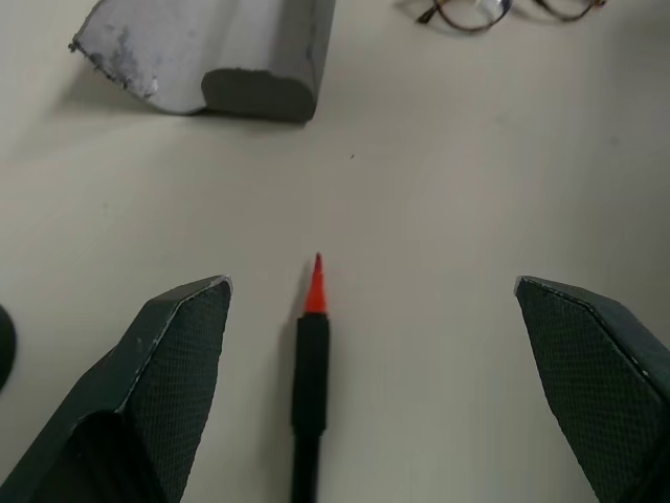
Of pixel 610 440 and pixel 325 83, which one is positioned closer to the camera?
pixel 610 440

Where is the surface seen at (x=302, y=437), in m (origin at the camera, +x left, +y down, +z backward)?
(0.011, 0.062, -0.140)

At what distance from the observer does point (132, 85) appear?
0.676 ft

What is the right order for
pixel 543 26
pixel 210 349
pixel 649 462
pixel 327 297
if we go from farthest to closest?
pixel 543 26, pixel 327 297, pixel 210 349, pixel 649 462

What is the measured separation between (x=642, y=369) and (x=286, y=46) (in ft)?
0.688

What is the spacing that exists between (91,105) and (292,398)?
18.3 centimetres

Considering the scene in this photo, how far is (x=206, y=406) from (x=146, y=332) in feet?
0.082

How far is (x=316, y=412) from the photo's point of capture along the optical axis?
0.469ft

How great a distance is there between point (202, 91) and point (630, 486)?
21.3 cm

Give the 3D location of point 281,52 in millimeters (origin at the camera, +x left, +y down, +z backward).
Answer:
(27, -105, -215)

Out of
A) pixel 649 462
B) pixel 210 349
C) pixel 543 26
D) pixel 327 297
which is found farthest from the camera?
pixel 543 26

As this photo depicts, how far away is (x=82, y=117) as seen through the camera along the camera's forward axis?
0.686 ft

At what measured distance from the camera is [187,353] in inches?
2.98

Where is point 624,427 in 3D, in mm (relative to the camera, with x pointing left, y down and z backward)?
(-46, 27, -64)

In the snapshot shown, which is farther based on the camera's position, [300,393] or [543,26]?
[543,26]

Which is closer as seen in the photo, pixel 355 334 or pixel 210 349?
pixel 210 349

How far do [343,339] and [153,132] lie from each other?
14.1cm

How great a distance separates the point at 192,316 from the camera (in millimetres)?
79

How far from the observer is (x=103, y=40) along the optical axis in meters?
0.196

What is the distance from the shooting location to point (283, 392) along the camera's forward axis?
0.155m

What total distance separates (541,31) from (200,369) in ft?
0.920

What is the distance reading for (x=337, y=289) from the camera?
173 mm

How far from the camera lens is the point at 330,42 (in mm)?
240
